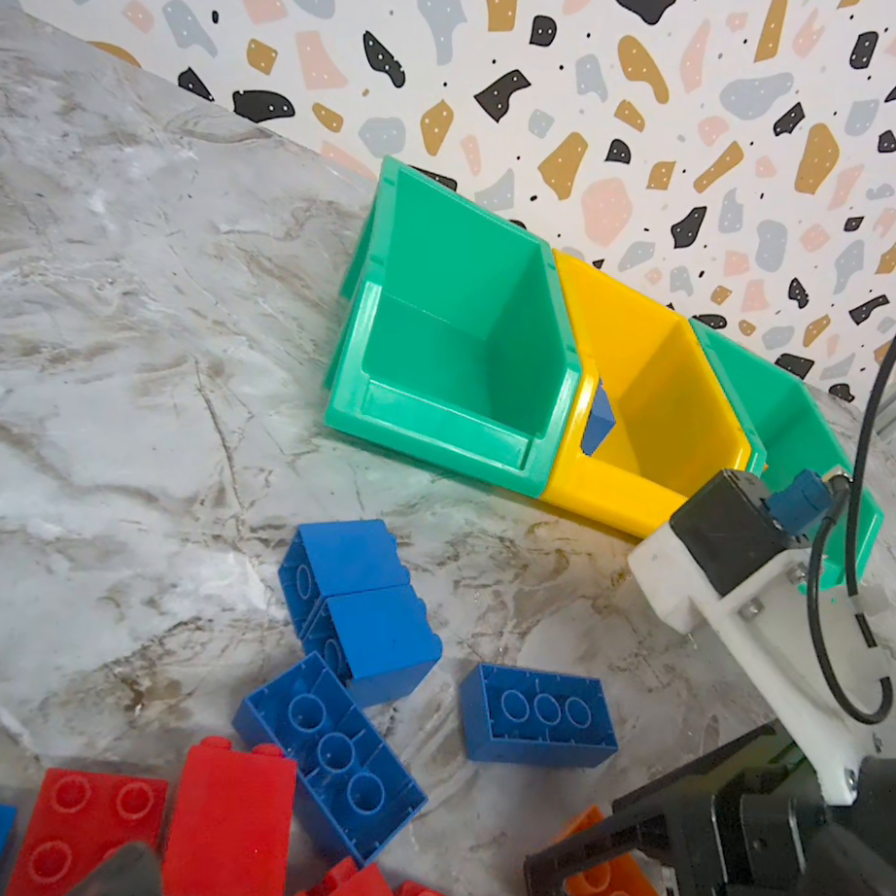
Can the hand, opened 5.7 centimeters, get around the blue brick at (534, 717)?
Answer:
Yes.
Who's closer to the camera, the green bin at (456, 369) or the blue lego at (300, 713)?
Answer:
The blue lego.
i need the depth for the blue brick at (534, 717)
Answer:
About 26.2 centimeters.
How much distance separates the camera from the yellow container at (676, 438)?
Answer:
About 44.3 centimeters.
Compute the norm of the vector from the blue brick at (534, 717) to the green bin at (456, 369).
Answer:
About 23.7 centimeters.
